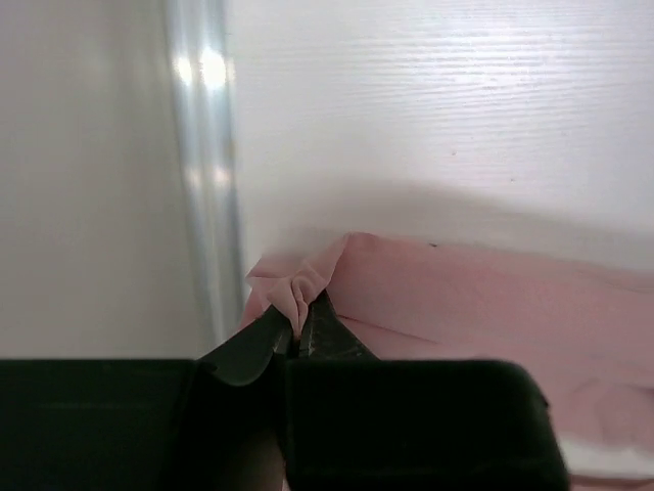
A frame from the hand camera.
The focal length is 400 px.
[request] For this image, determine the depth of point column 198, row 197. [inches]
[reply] 11.9 in, roughly.
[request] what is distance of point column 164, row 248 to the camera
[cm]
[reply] 31.2 cm, roughly.
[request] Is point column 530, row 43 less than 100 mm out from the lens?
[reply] No
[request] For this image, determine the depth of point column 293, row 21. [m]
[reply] 0.252 m, roughly.
